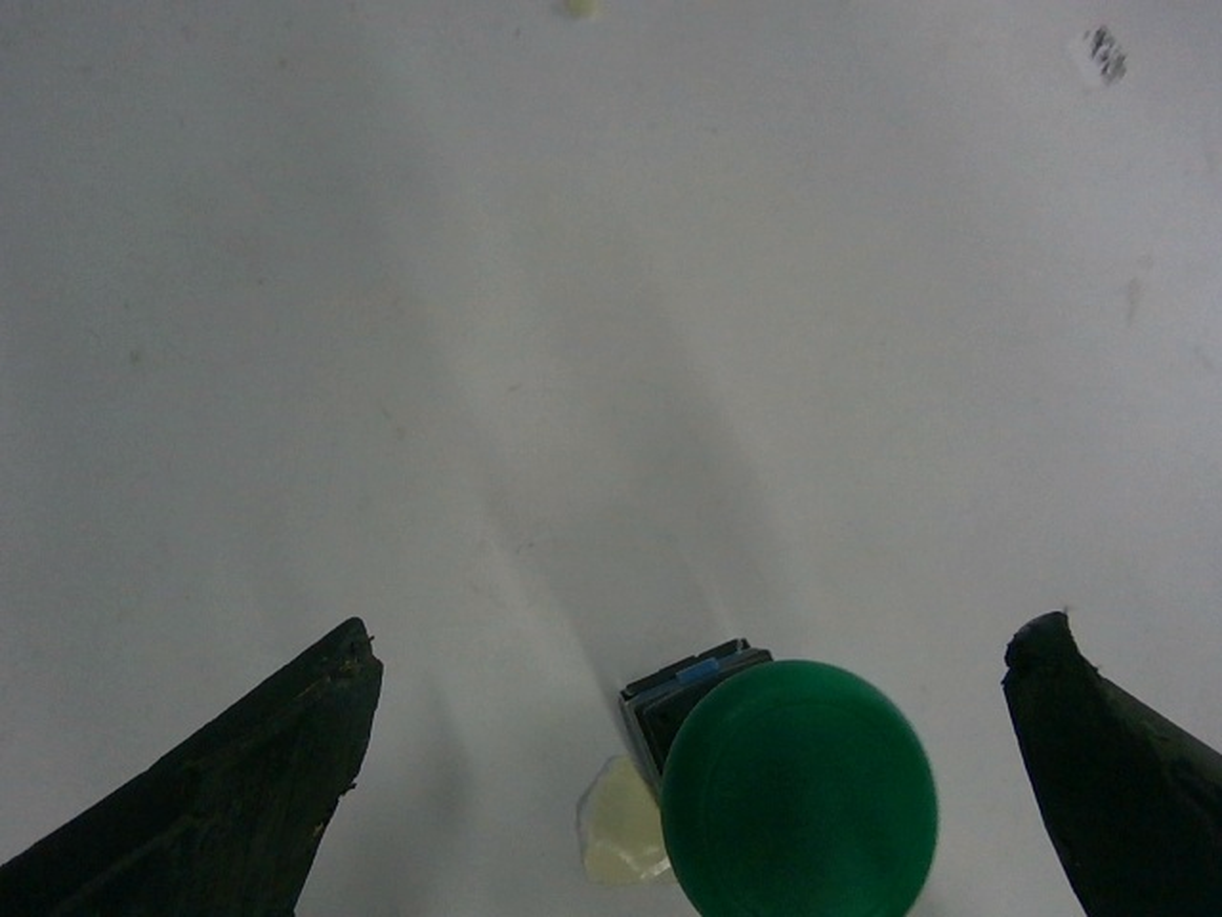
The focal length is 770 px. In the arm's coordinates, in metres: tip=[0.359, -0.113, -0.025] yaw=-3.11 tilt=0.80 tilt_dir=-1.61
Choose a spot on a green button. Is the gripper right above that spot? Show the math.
Green button: at (799, 791)
Where the gripper would land: (641, 662)
Error right in the image ≈ 0.013 m
Error up in the image ≈ -0.017 m
Image right, in the arm's axes = (cos(yaw), sin(yaw)) = (cos(-3.11), sin(-3.11)) = (-1.000, -0.032)
Image up, in the arm's axes = (-sin(yaw), cos(yaw)) = (0.032, -1.000)
Move = error right * image right + error up * image up = 0.013 * (-1.000, -0.032) + (-0.017) * (0.032, -1.000) = (-0.014, 0.017) m
Goal = tip + move = (0.359, -0.113) + (-0.014, 0.017) = (0.345, -0.096) m
Distance to move = sqrt((-0.014)^2 + 0.017^2) = 0.022 m
Lined up (within 0.02 m)? 0.022 >= 0.02, so no
